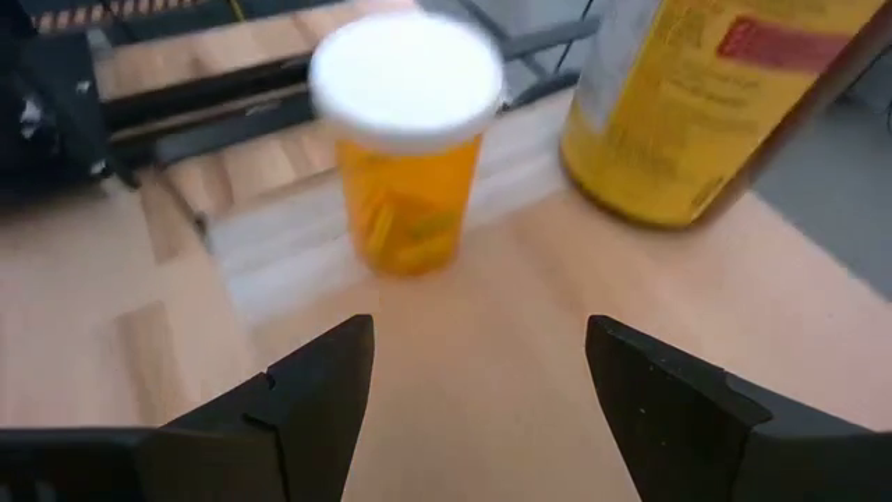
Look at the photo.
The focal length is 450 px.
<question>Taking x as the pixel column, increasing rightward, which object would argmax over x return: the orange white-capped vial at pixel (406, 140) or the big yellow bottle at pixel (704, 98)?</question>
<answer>the big yellow bottle</answer>
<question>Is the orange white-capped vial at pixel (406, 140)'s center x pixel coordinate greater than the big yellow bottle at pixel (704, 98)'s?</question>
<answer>no</answer>
